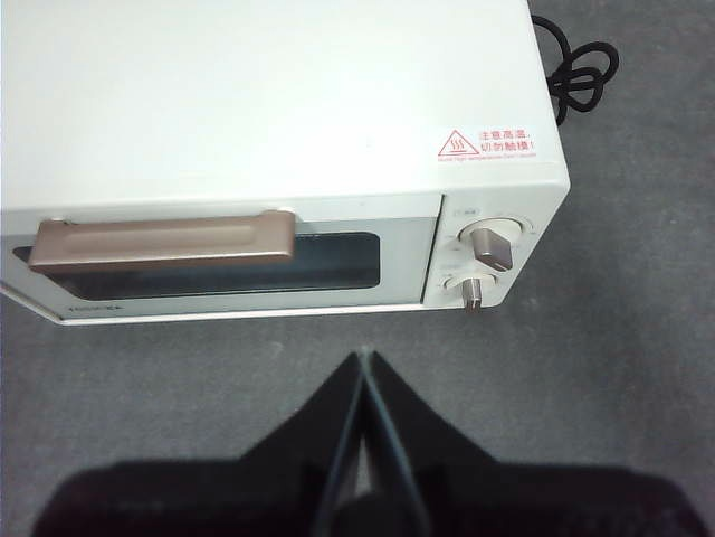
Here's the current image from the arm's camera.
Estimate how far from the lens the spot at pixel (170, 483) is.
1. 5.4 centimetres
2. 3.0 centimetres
1
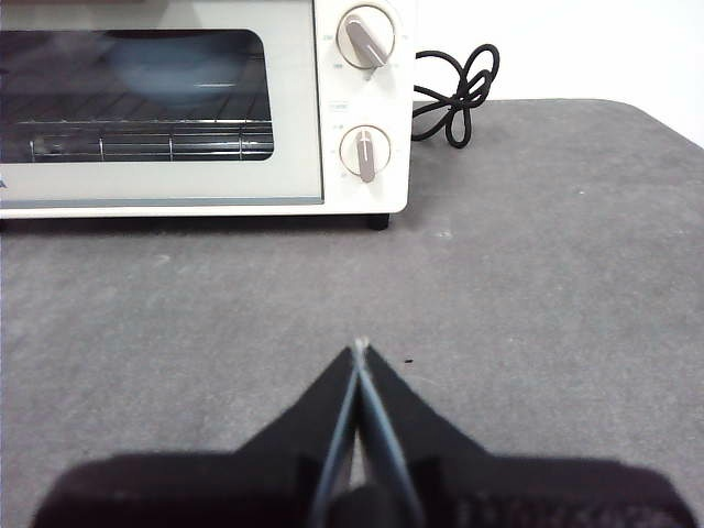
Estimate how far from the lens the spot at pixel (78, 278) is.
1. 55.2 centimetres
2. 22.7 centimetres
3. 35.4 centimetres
3
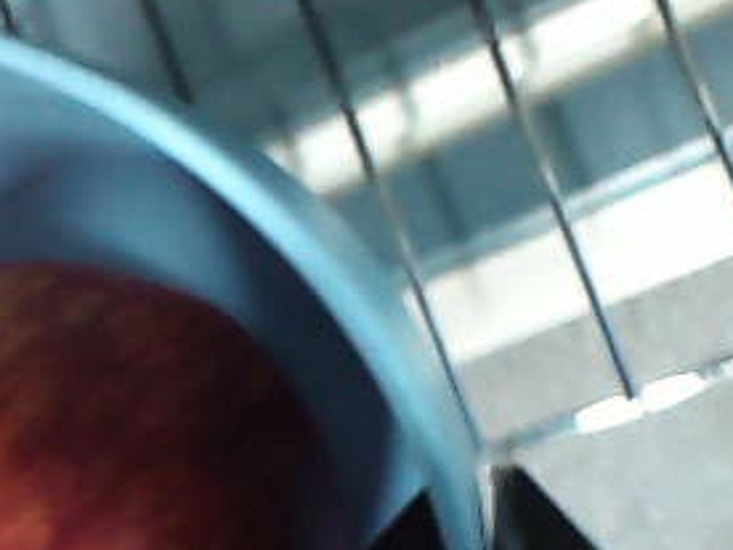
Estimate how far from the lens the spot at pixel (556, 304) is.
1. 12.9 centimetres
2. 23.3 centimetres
2
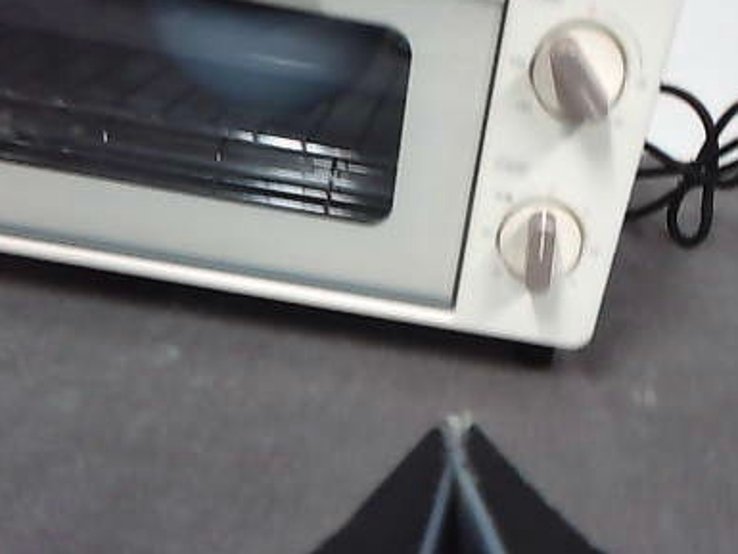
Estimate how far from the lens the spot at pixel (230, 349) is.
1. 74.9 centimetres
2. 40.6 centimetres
2
